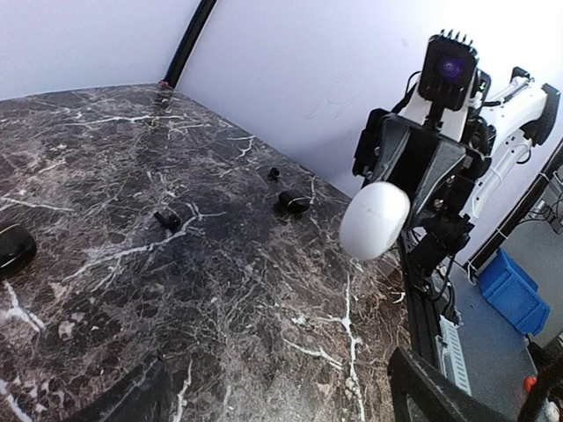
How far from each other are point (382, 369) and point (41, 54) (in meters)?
0.69

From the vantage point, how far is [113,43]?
0.50 metres

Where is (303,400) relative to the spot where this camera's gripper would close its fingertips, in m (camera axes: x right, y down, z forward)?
(0.023, 0.107, 0.131)

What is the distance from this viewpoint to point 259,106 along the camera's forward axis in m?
0.76

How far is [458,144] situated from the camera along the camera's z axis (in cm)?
19.1

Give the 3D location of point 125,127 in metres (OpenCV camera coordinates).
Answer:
(-0.242, -0.139, 0.437)

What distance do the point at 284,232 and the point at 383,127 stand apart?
0.25 metres

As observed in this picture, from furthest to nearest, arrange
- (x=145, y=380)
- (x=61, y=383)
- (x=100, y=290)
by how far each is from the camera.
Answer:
1. (x=100, y=290)
2. (x=61, y=383)
3. (x=145, y=380)

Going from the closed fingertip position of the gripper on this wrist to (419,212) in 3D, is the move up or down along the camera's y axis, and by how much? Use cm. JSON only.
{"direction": "up", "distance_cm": 5.4}

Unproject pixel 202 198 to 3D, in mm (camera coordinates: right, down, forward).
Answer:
(-95, -19, 395)

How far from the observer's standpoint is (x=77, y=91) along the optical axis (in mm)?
450

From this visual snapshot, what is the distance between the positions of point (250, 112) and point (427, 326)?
2.128ft

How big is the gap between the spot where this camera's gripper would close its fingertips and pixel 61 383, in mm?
158

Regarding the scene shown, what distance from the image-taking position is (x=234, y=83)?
756 mm

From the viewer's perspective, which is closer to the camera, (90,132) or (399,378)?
(399,378)

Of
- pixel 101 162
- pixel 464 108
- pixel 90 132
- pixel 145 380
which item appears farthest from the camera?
pixel 90 132

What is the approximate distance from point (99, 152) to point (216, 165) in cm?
19.3

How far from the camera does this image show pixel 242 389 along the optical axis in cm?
20.8

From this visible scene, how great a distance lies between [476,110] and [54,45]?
0.63m

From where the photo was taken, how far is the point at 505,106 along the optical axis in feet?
1.04

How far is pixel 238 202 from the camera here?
0.43 meters

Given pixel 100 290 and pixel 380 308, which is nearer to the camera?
pixel 100 290

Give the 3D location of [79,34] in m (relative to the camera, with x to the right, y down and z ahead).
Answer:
(-0.358, -0.326, 0.407)

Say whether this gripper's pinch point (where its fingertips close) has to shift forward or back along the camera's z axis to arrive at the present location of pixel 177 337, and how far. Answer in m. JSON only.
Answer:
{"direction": "forward", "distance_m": 0.127}

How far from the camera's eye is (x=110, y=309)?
205 mm

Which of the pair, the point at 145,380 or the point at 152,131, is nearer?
the point at 145,380

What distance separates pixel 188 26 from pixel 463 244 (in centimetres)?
83.9
